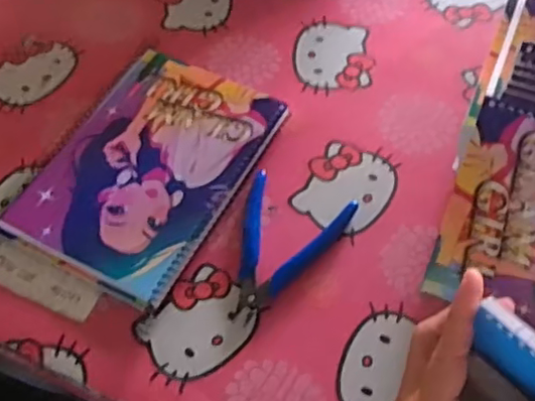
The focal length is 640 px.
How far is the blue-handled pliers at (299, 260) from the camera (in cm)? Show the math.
Edge pixels: (229, 317), (357, 202)
Actual span across the line of sight ≈ 13.1 cm
Apparent span = √((357 − 229)² + (317 − 202)²) = 172 px
Distance from the camera = focal length × actual span ÷ apparent span = 640 × 13.1 ÷ 172 = 48.7 cm
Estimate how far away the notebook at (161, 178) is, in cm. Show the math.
Edge pixels: (209, 71), (76, 266)
Actual span across the line of sight ≈ 19.3 cm
Apparent span = √((209 − 76)² + (266 − 71)²) = 236 px
Distance from the camera = focal length × actual span ÷ apparent span = 640 × 19.3 ÷ 236 = 52.3 cm
